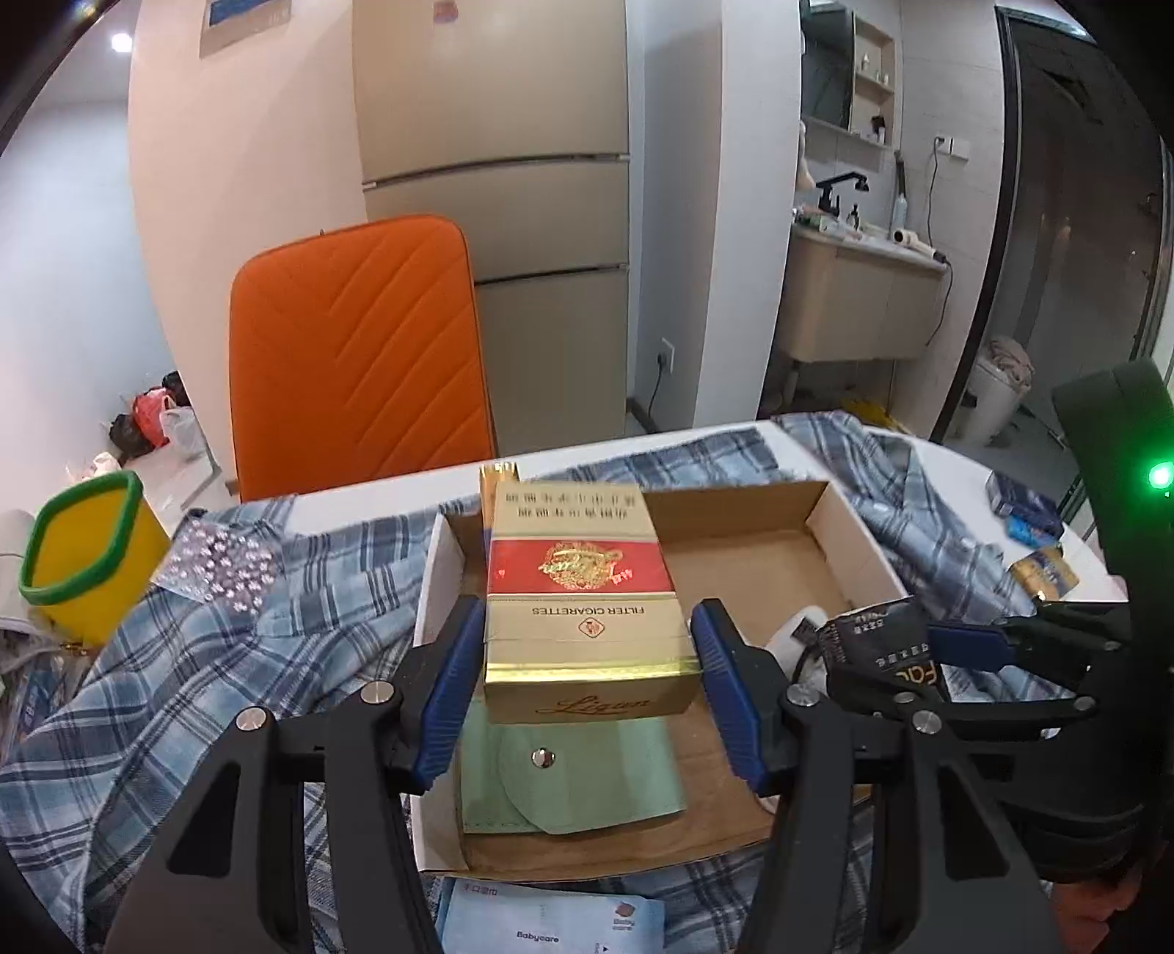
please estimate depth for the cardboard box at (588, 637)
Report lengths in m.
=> About 0.110 m.
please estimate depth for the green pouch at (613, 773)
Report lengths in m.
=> About 0.165 m.
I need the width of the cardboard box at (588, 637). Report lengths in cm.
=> About 5.2 cm, judging by the image.
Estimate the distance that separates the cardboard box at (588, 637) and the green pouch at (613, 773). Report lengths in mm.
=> Just about 101 mm.
